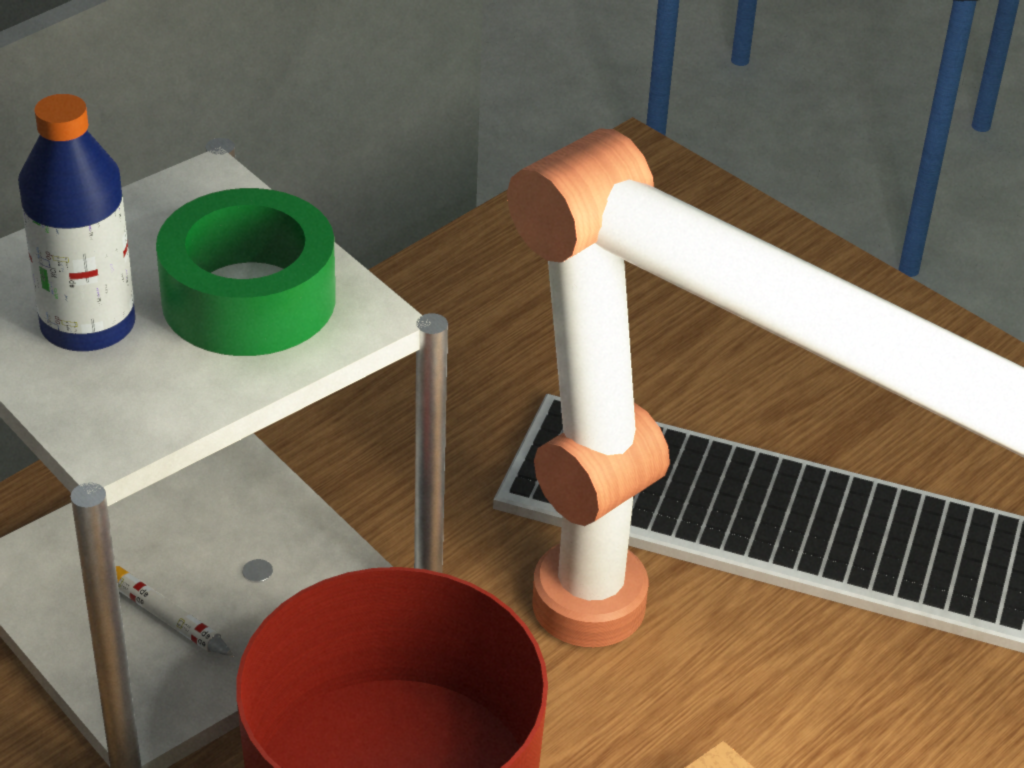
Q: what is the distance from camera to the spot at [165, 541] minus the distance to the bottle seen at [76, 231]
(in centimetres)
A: 31
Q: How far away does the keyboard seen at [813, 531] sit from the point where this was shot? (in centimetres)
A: 161
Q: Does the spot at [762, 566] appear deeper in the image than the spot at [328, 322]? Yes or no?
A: Yes
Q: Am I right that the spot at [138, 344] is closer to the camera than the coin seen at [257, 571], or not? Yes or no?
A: Yes
